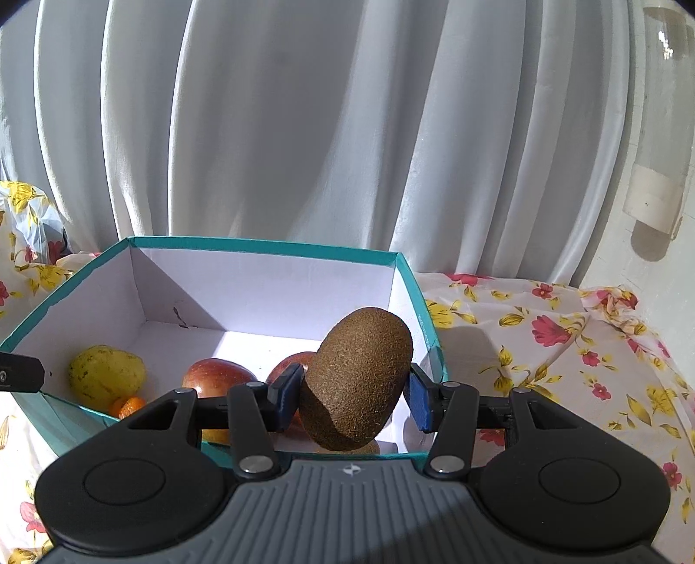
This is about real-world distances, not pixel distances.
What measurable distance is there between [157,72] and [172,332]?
355 millimetres

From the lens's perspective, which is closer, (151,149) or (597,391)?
(597,391)

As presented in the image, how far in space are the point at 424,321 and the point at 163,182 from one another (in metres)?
0.42

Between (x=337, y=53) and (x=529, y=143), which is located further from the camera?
(x=529, y=143)

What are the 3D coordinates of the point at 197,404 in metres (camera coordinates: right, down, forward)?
(-0.044, 0.032, 0.081)

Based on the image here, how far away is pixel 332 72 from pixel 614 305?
55.0 cm

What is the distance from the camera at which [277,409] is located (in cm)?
9.4

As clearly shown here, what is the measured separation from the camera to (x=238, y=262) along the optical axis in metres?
0.30

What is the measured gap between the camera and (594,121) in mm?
390

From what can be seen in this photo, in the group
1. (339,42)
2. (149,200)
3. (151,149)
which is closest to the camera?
(339,42)

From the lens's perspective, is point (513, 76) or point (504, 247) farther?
point (504, 247)

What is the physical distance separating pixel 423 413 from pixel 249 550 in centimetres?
7.3

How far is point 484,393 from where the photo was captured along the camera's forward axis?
0.954ft

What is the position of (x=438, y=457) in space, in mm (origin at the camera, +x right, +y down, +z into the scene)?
(18, 34, 58)

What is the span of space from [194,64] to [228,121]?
97mm

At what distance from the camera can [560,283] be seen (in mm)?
534

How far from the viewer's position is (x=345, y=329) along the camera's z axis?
132 mm

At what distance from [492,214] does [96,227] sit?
66.9 cm

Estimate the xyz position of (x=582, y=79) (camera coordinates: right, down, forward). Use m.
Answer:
(0.391, -0.358, 0.349)

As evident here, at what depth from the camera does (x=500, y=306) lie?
1.439 feet

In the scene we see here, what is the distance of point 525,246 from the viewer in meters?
0.51

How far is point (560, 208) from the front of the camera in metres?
0.48

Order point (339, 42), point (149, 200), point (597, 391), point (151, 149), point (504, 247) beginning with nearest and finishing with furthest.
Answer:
1. point (597, 391)
2. point (339, 42)
3. point (151, 149)
4. point (149, 200)
5. point (504, 247)
